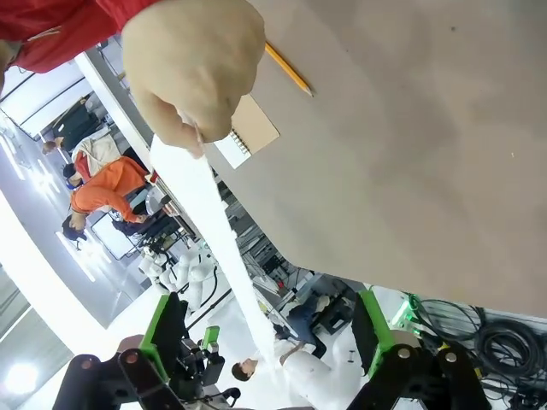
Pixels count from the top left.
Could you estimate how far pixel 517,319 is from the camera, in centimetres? 48.8
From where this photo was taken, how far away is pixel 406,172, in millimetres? 323
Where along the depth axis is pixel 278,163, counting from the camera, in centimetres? 54.6
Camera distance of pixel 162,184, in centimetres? 220.7
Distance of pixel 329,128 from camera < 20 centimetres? no
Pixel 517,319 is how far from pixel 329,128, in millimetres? 577
